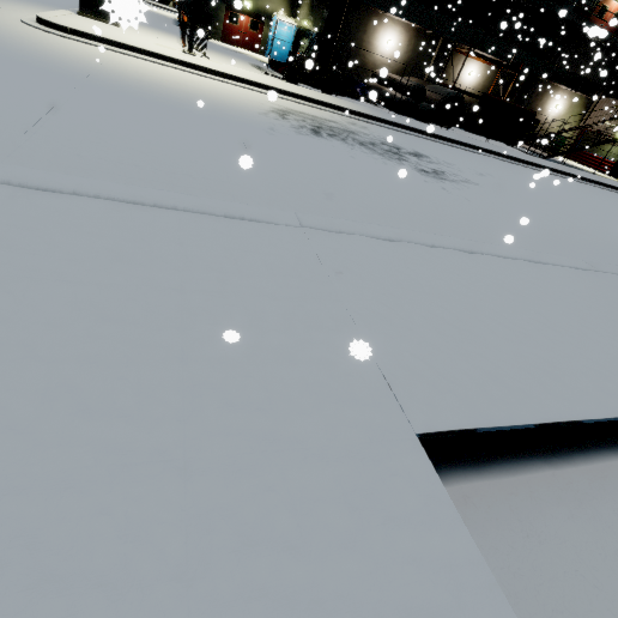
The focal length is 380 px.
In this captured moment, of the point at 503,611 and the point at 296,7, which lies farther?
the point at 296,7

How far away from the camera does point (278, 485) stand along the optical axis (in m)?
1.73

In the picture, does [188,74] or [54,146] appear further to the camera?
[188,74]

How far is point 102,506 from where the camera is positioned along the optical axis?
1.48 metres

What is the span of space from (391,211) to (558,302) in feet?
9.33

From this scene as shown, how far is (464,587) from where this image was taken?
164cm

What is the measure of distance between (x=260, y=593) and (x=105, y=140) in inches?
221

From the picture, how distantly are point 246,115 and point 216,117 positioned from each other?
135cm

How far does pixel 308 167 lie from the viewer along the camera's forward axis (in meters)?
7.03

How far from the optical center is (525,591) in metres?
2.20

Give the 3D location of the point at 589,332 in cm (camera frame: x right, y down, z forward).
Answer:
(289, 22, 400)

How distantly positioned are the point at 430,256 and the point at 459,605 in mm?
3454

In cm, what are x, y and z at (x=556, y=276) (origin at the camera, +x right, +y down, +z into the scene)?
(336, -47, 522)

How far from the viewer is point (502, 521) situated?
2.51 m

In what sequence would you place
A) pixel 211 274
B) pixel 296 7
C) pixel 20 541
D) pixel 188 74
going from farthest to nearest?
pixel 296 7
pixel 188 74
pixel 211 274
pixel 20 541

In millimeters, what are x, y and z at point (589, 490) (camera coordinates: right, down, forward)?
(2046, 1307, 2917)

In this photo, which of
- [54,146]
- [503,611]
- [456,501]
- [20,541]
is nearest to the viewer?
[20,541]

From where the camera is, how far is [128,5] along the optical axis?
1392mm

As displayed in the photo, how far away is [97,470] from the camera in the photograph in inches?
61.4

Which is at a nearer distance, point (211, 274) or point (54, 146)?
point (211, 274)

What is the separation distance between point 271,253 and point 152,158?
2951 mm

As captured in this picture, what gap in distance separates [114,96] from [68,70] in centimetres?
173

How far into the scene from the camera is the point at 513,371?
3.01 metres
